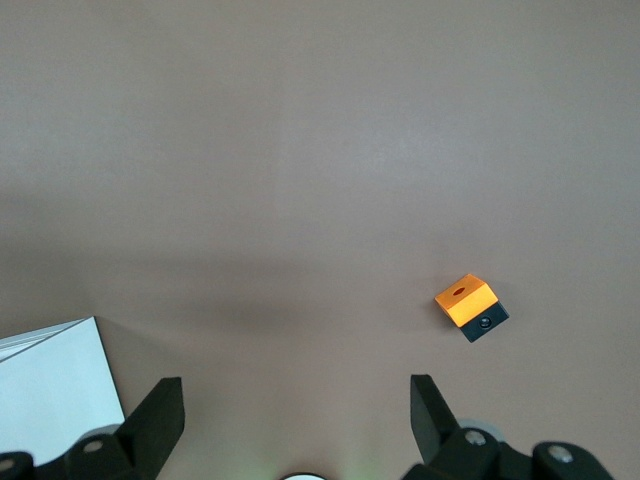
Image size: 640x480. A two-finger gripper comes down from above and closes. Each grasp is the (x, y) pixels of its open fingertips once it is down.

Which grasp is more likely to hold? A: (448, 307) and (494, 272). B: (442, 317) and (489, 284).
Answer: B

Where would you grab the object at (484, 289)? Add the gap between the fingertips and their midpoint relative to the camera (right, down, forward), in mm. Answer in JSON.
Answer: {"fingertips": [[447, 324], [495, 291]], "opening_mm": 90, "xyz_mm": [235, 105, 608]}

